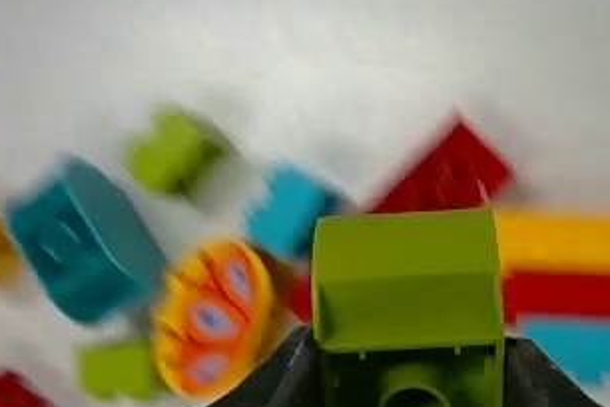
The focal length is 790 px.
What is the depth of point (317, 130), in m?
0.32
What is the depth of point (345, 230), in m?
0.14
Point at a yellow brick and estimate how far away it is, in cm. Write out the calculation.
Position in the image: (537, 238)
Opposite edges: (579, 269), (581, 215)
Size in pixels = sqrt((581 - 579)^2 + (269 - 215)^2) = 54 px
Physical size ≈ 1.9 cm
Depth = focal length * physical size / size in pixels = 790 * 1.9 / 54 = 27.8 cm
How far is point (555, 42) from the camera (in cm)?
30.8
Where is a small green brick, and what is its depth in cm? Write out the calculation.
Position in the image: (112, 372)
Opposite edges: (115, 344), (123, 395)
Size in pixels = sqrt((123 - 115)^2 + (395 - 344)^2) = 52 px
Physical size ≈ 2.0 cm
Depth = focal length * physical size / size in pixels = 790 * 2.0 / 52 = 30.4 cm
